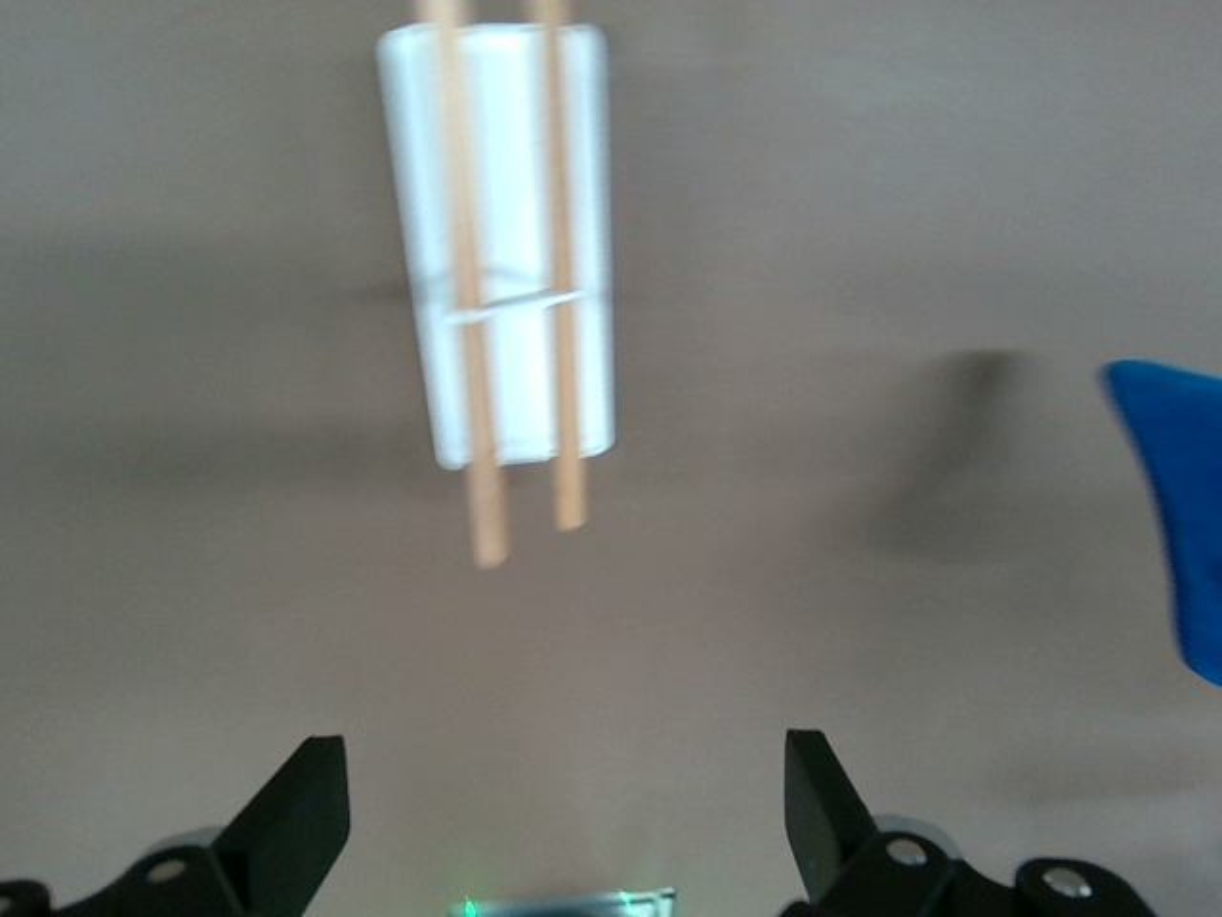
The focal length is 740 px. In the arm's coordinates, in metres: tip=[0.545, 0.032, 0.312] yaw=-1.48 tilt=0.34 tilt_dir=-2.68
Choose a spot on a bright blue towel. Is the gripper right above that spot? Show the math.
Bright blue towel: at (1169, 405)
Going straight down, the gripper lands at: (532, 377)
Offset right in the picture ≈ 0.344 m
Offset up in the picture ≈ -0.012 m
Picture right, in the arm's axes = (cos(yaw), sin(yaw)) = (cos(-1.48), sin(-1.48)) = (0.091, -0.996)
Picture up, in the arm's axes = (-sin(yaw), cos(yaw)) = (0.996, 0.091)
Move = offset right × picture right + offset up × picture up = 0.344 × (0.091, -0.996) + (-0.012) × (0.996, 0.091) = (0.019, -0.344) m
New position = tip + move = (0.545, 0.032) + (0.019, -0.344) = (0.564, -0.312) m
Length of the move = √(0.019² + (-0.344)²) = 0.345 m
Lined up (within 0.02 m)? 0.345 ≥ 0.02, so no
